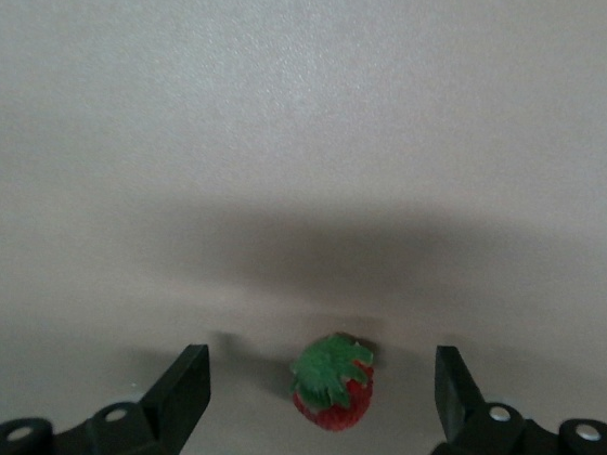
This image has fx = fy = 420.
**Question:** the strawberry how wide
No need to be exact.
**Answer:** 29 millimetres.

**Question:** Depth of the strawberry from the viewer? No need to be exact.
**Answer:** 149 millimetres.

